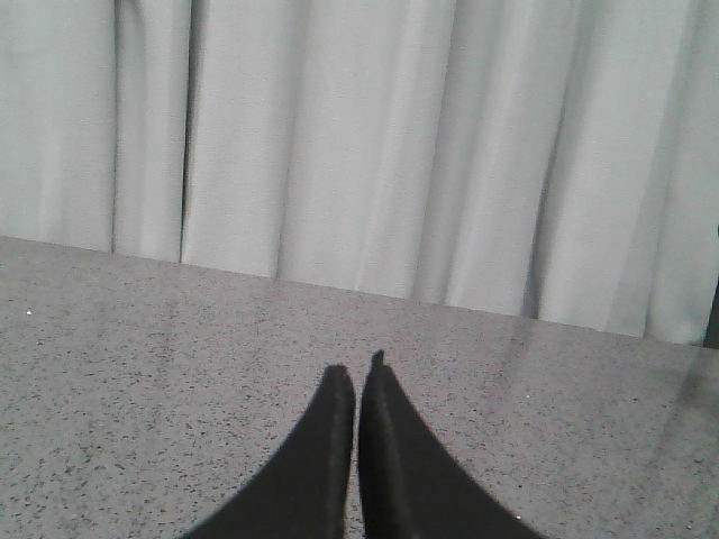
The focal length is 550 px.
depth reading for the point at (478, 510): 2.6 inches
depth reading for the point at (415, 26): 21.5 inches
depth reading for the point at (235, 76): 22.2 inches
